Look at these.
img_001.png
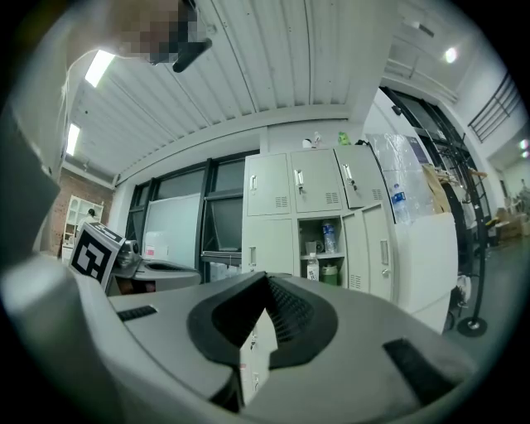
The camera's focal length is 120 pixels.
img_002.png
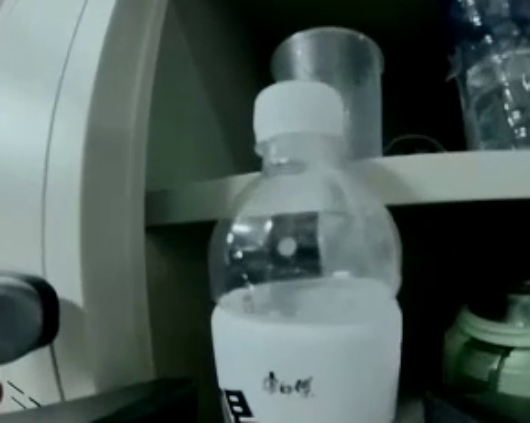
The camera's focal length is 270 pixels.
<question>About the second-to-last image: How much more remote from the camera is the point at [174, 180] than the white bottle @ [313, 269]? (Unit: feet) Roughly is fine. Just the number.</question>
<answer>5</answer>
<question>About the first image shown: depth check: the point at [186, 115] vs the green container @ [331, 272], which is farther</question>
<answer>point at [186, 115]</answer>
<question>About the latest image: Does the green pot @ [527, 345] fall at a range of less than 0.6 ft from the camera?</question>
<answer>yes</answer>
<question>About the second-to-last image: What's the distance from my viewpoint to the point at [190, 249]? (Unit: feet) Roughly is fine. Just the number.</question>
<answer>5</answer>
